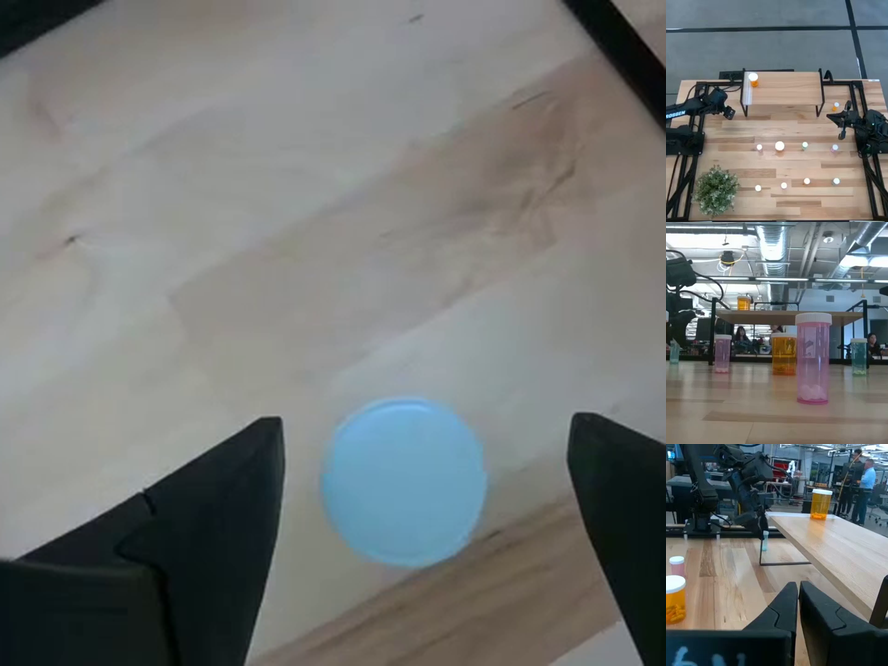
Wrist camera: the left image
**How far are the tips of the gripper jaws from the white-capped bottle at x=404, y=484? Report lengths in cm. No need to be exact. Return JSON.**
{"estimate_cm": 2}

